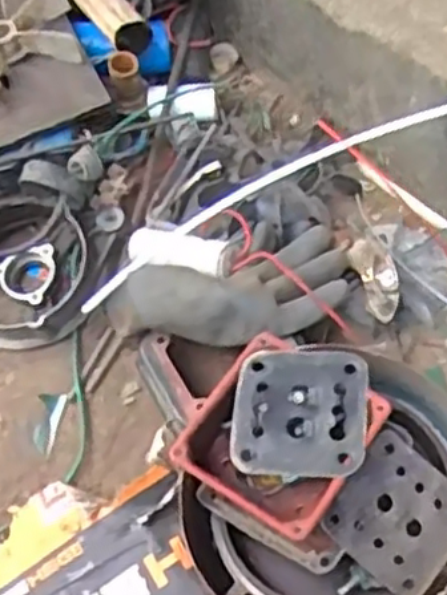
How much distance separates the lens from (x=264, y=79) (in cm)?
87.0

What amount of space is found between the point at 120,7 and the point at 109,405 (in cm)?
37.8

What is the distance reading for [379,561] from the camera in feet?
1.669

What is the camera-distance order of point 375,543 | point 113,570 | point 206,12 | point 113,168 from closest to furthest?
point 375,543 < point 113,570 < point 113,168 < point 206,12

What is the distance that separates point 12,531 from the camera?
2.203 feet

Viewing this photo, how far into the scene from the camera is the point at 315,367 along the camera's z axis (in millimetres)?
555

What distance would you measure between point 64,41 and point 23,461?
38.2 cm

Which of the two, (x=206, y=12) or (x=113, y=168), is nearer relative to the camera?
(x=113, y=168)

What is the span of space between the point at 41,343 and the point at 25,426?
77mm

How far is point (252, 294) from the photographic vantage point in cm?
65.1

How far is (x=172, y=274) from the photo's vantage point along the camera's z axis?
666 mm

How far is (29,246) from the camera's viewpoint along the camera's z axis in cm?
77.0

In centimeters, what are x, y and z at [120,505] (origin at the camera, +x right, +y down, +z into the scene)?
(-7.7, 15.8, 64.8)

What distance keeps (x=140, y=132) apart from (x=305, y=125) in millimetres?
157

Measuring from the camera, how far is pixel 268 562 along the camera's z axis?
1.792ft

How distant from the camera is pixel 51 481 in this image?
0.676 meters

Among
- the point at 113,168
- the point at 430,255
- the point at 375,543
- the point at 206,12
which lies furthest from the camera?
the point at 206,12

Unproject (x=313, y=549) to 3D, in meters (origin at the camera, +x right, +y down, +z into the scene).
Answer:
(0.057, 0.160, 0.528)

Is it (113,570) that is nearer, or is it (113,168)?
(113,570)

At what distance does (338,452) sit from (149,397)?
23.5 cm

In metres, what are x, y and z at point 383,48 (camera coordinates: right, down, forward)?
(0.126, -0.195, 0.665)

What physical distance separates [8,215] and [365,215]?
1.067 ft

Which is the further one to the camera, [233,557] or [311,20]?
[311,20]
